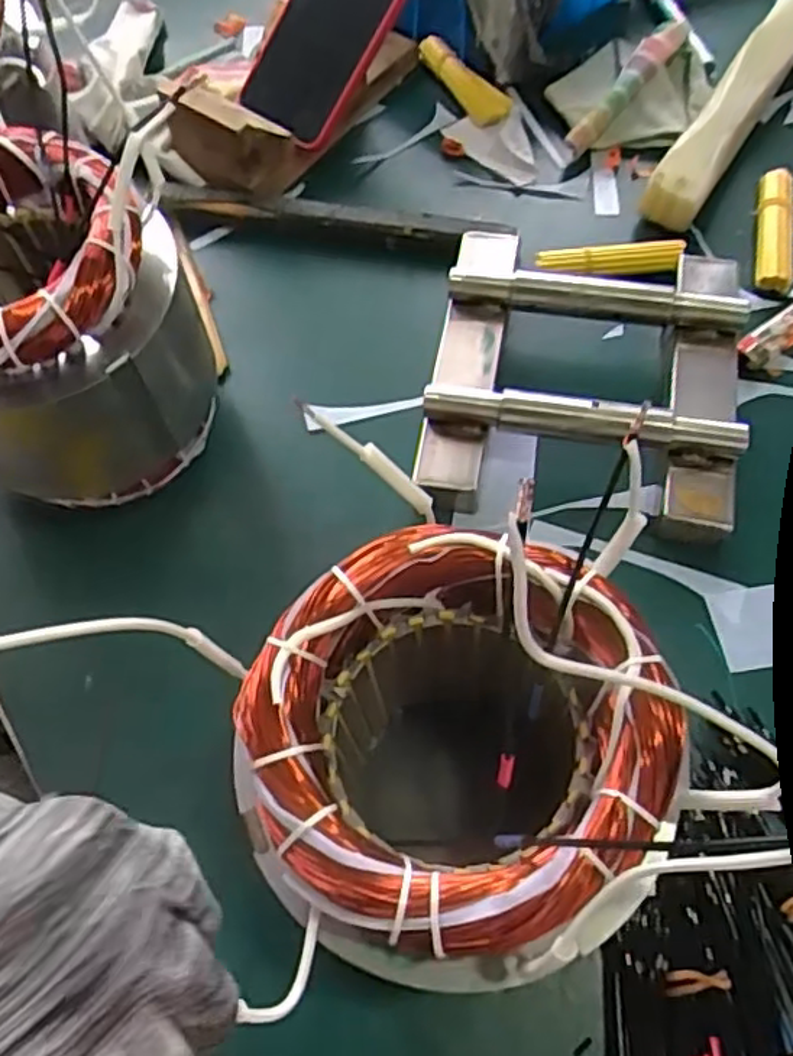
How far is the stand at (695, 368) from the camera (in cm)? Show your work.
Edge pixels: (423, 395), (748, 437)
Actual size ≈ 19.8 cm
Apparent size = √((748 − 423)² + (437 − 395)²) = 328 px
Focal length ≈ 830 px
Depth = focal length × actual size / apparent size = 830 × 19.8 / 328 = 50.1 cm
